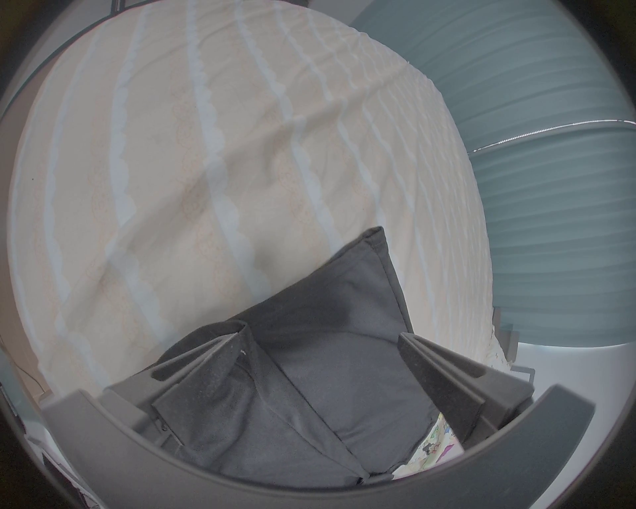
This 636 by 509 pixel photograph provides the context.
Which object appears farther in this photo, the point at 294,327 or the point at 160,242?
the point at 294,327

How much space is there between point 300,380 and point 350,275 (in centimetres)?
10.4

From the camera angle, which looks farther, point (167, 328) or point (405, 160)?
point (405, 160)

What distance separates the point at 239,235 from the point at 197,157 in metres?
0.07

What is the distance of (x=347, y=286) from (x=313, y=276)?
0.116ft

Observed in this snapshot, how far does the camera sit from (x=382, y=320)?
0.577 feet

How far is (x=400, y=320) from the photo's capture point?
0.20 metres

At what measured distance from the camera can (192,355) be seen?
0.06 meters

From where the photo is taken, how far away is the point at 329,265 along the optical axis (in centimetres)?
14.6

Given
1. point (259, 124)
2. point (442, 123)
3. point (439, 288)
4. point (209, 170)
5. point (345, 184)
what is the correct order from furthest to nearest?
point (442, 123)
point (439, 288)
point (345, 184)
point (259, 124)
point (209, 170)

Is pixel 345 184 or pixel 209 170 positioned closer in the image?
pixel 209 170

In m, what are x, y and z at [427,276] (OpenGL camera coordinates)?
(0.180, -0.036, -0.250)

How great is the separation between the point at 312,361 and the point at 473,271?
2.029ft

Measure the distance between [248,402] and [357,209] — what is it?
20.1 centimetres

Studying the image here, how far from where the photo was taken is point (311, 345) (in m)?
0.13

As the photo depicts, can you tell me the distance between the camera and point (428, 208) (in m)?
0.27

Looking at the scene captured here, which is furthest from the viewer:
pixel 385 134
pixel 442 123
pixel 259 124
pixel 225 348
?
pixel 442 123

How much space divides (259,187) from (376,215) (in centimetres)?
13.0

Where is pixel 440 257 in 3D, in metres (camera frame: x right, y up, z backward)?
(0.236, -0.006, -0.285)

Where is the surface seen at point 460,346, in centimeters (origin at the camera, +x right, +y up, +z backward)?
(43.0, -27.4, -38.1)

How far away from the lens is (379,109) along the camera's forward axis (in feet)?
0.73

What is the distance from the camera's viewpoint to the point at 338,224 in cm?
16.0

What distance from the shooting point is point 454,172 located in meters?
0.41
